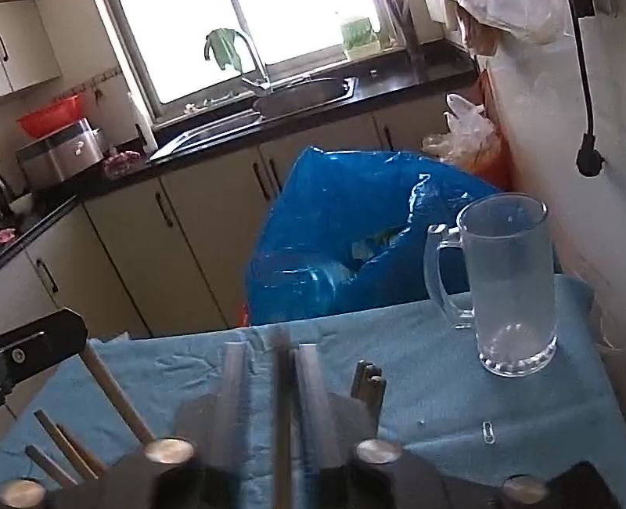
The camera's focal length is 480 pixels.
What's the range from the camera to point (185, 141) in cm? about 172.4 centimetres
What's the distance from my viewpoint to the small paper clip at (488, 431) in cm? about 37.0 centimetres
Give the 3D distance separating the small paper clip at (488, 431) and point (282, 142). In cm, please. about 122.2 centimetres
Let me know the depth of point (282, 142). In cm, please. about 146.0 centimetres
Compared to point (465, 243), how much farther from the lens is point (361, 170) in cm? about 39.7 centimetres
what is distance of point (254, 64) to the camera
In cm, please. about 177.3 centimetres
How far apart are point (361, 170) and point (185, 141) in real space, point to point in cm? about 112.4 centimetres
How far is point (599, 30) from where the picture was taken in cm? about 42.1 centimetres
